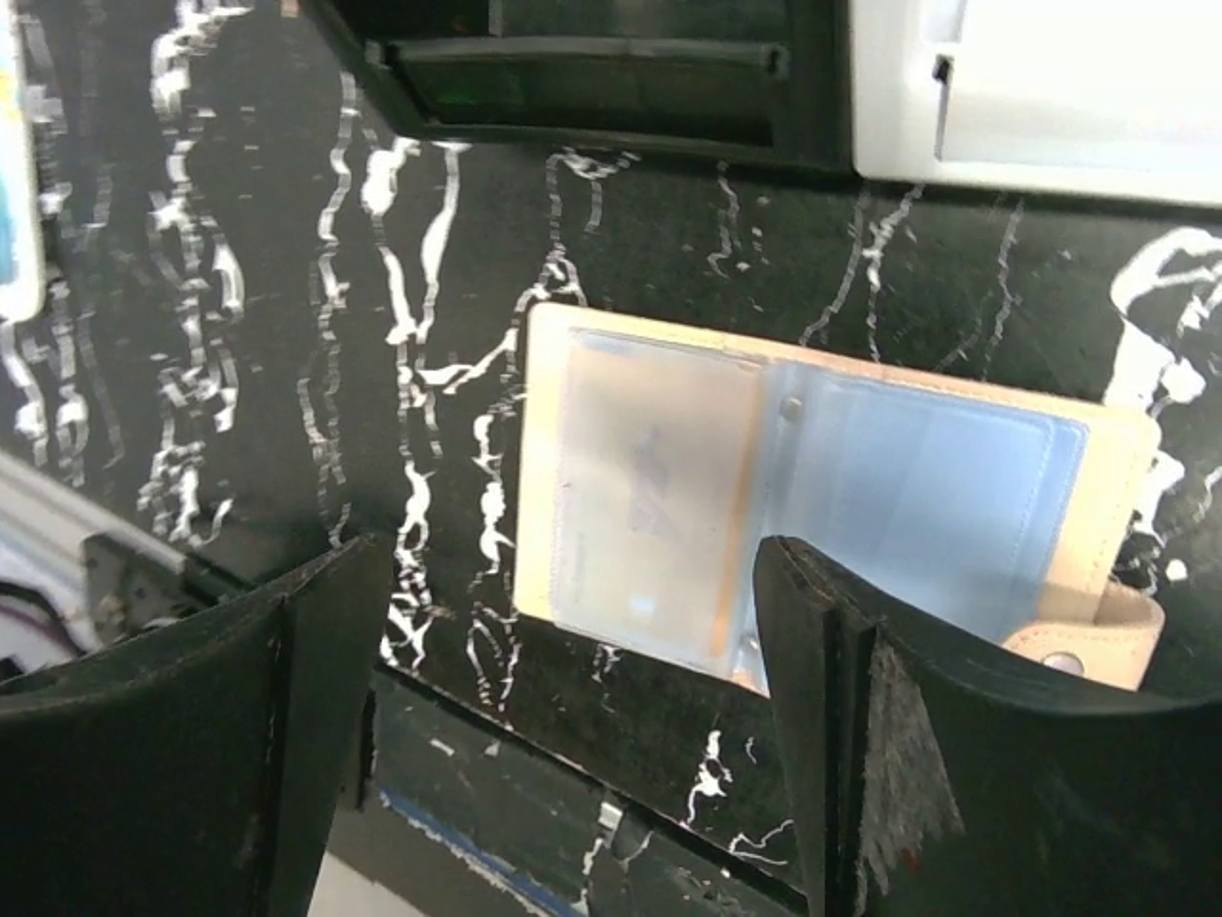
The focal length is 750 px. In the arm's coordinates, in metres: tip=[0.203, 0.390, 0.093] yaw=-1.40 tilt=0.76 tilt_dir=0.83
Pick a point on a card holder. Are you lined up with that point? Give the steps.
Card holder: pixel (680, 444)
Going straight down, the gripper lands at: (702, 464)
Offset right in the image ≈ -0.006 m
Offset up in the image ≈ 0.005 m
Image right, in the arm's axes = (cos(yaw), sin(yaw)) = (cos(-1.40), sin(-1.40)) = (0.170, -0.985)
Image up, in the arm's axes = (-sin(yaw), cos(yaw)) = (0.985, 0.170)
Move = offset right × image right + offset up × image up = -0.006 × (0.170, -0.985) + 0.005 × (0.985, 0.170) = (0.004, 0.007) m
Target = tip + move = (0.203, 0.390) + (0.004, 0.007) = (0.207, 0.397) m
Distance to move = √(0.004² + 0.007²) = 0.008 m
Lined up (within 0.02 m)? 0.008 < 0.02, so yes
